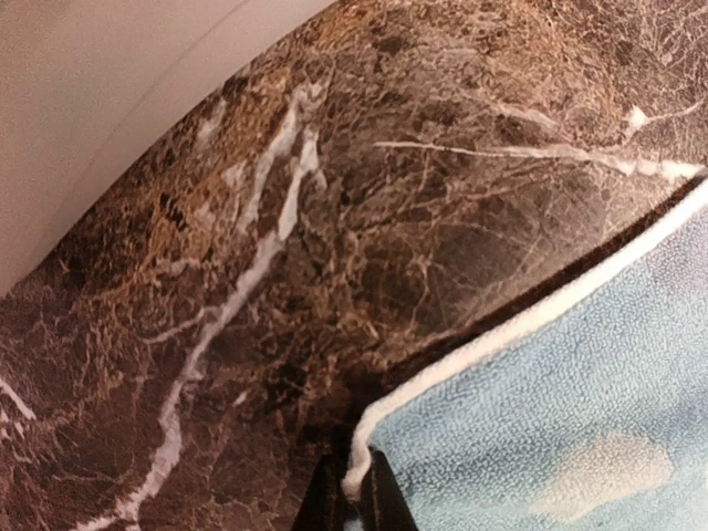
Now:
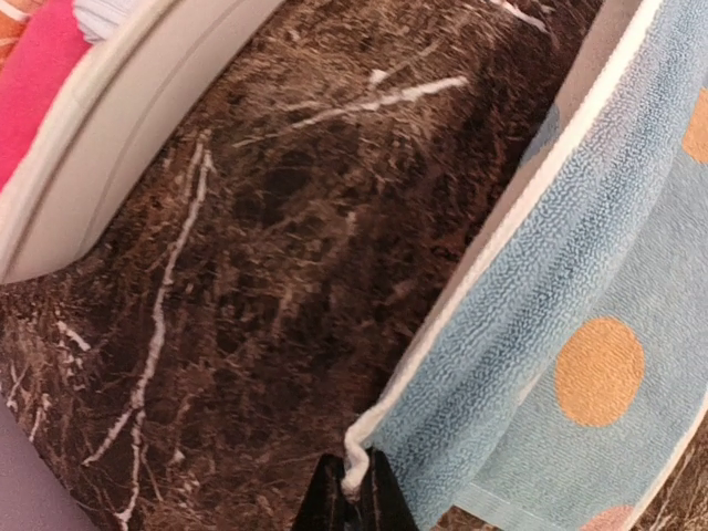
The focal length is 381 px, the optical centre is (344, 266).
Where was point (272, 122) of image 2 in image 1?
[468, 125]
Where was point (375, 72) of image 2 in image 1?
[635, 111]
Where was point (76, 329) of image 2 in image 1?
[10, 381]
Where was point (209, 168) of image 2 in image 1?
[310, 172]
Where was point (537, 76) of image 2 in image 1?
out of view
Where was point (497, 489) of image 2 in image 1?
out of view
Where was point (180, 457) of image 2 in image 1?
out of view
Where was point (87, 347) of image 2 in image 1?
[31, 416]
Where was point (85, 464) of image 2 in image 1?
out of view
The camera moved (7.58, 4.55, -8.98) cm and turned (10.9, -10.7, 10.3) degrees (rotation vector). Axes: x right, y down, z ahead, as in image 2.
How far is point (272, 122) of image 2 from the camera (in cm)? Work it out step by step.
In image 1: (468, 125)
Lens distortion: too large to triangulate
Depth by eye ≈ 17.5 cm
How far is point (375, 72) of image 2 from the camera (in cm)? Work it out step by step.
In image 1: (635, 111)
Lens distortion: too large to triangulate
Depth by eye ≈ 16.4 cm
